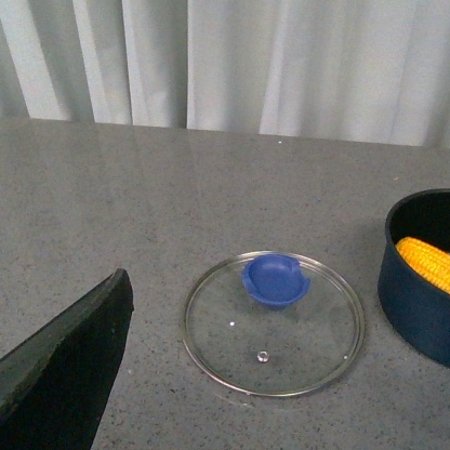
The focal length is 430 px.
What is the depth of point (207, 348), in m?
0.373
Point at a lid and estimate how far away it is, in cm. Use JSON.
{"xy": [260, 347], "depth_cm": 37.4}
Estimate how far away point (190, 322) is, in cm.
39.8
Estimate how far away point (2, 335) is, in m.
0.382
